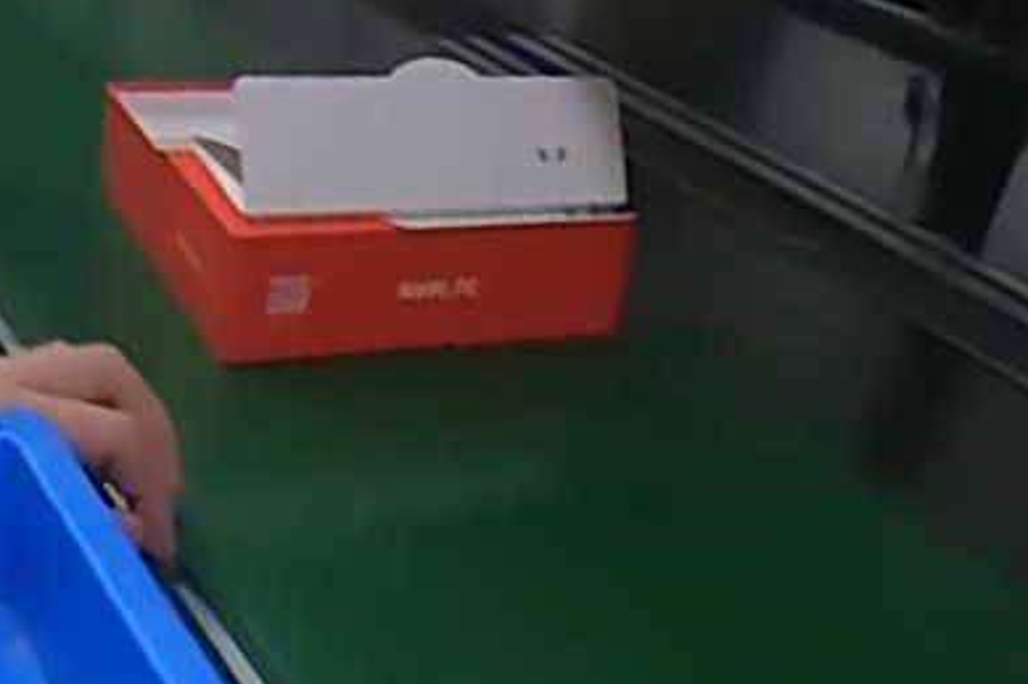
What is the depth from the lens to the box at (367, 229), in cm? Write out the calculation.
Opposite edges: (103, 195), (625, 155)
Actual size parallel to the image plane: about 23.5 cm
Apparent size = sqrt((625 - 103)^2 + (195 - 155)^2) = 524 px
Focal length: about 1540 px
Distance = focal length * actual size / apparent size = 1540 * 23.5 / 524 = 69.1 cm
